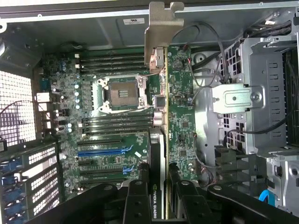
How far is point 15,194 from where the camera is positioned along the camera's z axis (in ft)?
0.846

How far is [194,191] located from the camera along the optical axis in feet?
0.326

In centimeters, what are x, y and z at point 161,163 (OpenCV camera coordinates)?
(1.0, 3.8, 14.0)

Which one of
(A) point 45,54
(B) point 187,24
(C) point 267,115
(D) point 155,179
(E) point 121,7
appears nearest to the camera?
(D) point 155,179

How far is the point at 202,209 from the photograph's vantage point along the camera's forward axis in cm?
7.9

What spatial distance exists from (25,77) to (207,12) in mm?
311

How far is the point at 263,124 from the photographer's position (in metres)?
0.306

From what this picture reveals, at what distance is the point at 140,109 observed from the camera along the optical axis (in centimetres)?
37.4

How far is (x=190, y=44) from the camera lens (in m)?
0.371

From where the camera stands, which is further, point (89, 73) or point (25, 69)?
point (89, 73)

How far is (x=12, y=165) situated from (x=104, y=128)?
162 millimetres

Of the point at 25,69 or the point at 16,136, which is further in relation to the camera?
the point at 25,69

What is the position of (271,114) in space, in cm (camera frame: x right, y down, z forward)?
(20.6, 0.0, 30.6)

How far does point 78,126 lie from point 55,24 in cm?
19.5

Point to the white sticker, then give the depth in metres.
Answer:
[133, 21], 0.265 metres

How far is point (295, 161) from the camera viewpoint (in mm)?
268

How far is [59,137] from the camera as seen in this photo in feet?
1.227

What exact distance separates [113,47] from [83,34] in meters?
0.077
